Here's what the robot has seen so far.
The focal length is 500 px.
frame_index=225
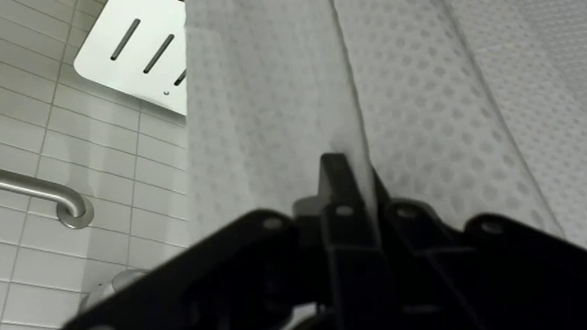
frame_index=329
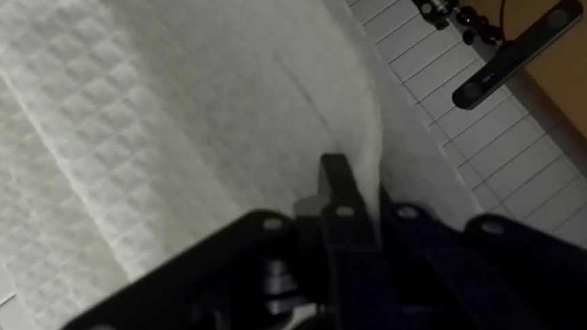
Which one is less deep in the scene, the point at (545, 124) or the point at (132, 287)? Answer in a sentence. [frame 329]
Of the point at (545, 124) and the point at (132, 287), the lower depth value goes to the point at (132, 287).

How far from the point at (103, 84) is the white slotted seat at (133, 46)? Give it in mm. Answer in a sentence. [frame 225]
As the crow flies, the white slotted seat at (133, 46) to the point at (103, 84) is 174 millimeters.

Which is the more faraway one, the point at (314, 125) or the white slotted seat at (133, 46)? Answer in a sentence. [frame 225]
Comparing how far the point at (314, 125) and the white slotted seat at (133, 46) are from the camera, the farther is the white slotted seat at (133, 46).

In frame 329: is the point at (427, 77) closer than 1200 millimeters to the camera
No

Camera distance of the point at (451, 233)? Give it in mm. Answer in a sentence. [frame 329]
The distance from the camera to the point at (451, 233) comes out to 125 millimeters.

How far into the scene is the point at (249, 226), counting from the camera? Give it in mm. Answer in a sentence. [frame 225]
The point at (249, 226) lies at roughly 117 millimeters from the camera.

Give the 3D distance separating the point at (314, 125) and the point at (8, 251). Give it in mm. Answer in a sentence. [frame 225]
The estimated distance from the point at (8, 251) to the point at (314, 125) is 1073 millimeters.

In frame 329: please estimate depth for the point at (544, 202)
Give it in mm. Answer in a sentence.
Measured from the camera, the point at (544, 202) is 1548 millimeters away.

